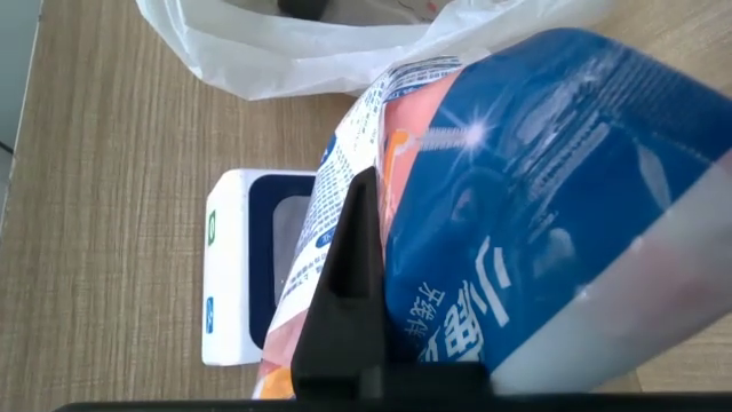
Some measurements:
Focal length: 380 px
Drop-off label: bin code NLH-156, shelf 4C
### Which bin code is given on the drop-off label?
NLH-156

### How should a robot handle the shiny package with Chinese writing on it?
Grip it gently but firmly, since the soft, slick plastic can crumple or slip.

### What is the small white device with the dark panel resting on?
A wood-grain surface

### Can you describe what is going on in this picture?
A shiny blue, white and pink package with Chinese writing fills much of the view, right by the black gripper. Behind it, a white boxy device with a dark panel sits on a wood-grain tabletop. A white plastic bag lies open at the top of the view.

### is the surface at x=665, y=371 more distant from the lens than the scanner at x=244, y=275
yes

